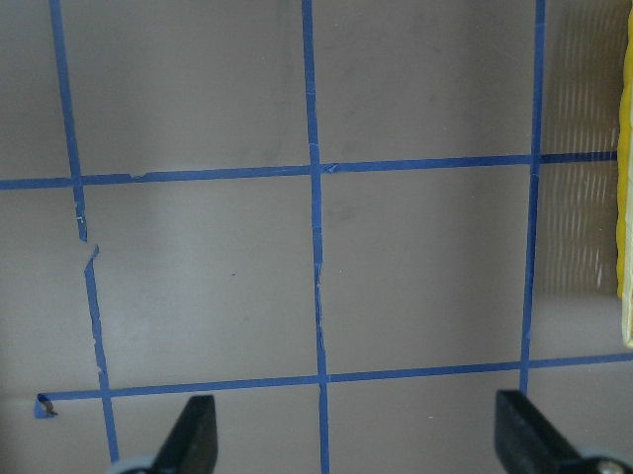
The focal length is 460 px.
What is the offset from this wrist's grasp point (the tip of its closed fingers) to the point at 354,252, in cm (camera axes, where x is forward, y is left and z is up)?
(34.6, -2.8, 4.1)

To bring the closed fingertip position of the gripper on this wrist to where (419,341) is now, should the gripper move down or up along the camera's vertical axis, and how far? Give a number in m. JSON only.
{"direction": "down", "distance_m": 0.063}

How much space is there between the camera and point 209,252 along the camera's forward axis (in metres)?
0.496

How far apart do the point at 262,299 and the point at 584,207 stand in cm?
37.2

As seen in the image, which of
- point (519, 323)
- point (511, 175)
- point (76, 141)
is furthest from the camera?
point (519, 323)

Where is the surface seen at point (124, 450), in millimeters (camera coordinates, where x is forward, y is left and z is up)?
(535, 227, -250)

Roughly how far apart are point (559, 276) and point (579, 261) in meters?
0.028

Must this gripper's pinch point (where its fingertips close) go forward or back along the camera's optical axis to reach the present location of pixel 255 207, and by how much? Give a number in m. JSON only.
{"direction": "forward", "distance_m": 0.330}

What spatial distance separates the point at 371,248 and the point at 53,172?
341 millimetres

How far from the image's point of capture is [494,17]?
1.534ft

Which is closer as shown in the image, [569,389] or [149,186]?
[149,186]

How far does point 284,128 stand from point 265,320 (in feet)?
0.691

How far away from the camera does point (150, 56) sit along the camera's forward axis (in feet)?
1.494

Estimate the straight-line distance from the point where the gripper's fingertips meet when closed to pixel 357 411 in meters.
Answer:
0.412

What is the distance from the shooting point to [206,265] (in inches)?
19.64

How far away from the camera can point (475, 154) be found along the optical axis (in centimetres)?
49.3

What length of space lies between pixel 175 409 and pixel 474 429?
1.168ft

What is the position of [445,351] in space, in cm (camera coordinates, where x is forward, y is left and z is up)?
(53.5, -14.8, -13.3)

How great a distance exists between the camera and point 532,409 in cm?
12.9

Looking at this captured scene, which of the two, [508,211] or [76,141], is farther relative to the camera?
[508,211]

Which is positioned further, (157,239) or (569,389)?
(569,389)

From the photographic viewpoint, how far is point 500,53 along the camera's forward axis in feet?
1.557

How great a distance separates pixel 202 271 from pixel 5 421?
0.948 ft

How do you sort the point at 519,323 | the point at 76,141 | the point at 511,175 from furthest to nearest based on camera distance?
1. the point at 519,323
2. the point at 511,175
3. the point at 76,141

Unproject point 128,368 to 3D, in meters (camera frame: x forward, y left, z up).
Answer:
(0.516, 0.214, -0.148)

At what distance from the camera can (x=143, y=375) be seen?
0.519m

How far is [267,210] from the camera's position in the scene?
492 mm
